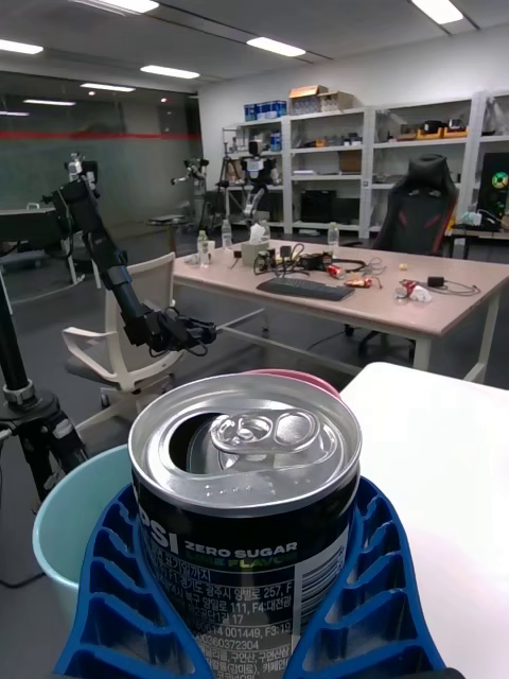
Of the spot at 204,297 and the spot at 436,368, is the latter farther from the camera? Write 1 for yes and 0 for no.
0
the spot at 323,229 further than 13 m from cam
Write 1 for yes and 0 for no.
0
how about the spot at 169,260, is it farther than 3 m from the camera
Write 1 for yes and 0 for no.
0
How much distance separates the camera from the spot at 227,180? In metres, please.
6.40
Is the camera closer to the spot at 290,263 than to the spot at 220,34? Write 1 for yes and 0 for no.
1
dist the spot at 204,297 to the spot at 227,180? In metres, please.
2.75
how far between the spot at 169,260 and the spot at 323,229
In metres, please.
5.85
